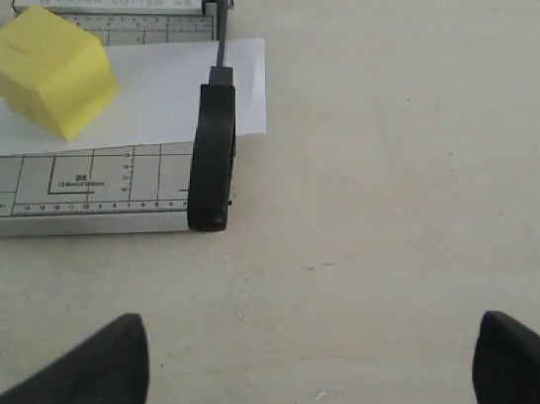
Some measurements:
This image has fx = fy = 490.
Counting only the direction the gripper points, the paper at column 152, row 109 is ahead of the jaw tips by 31cm.
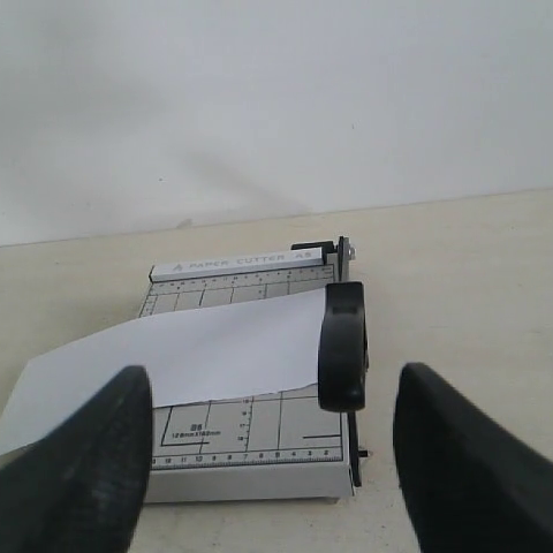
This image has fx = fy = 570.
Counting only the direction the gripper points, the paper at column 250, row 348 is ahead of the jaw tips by 28cm.
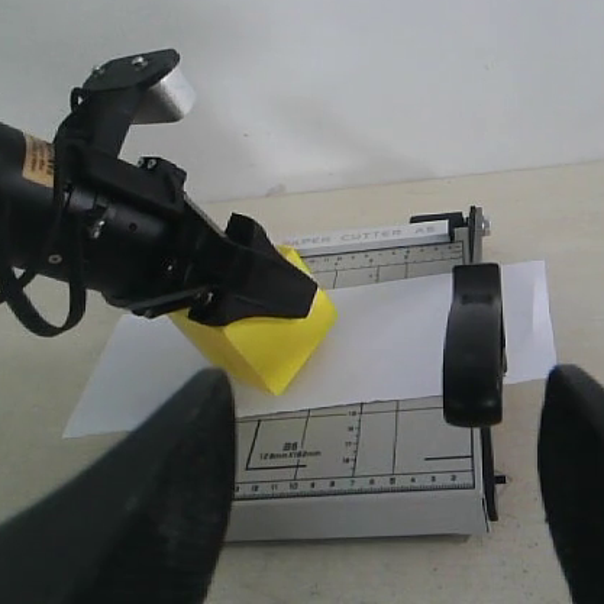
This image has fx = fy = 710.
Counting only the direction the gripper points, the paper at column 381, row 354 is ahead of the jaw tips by 27cm.
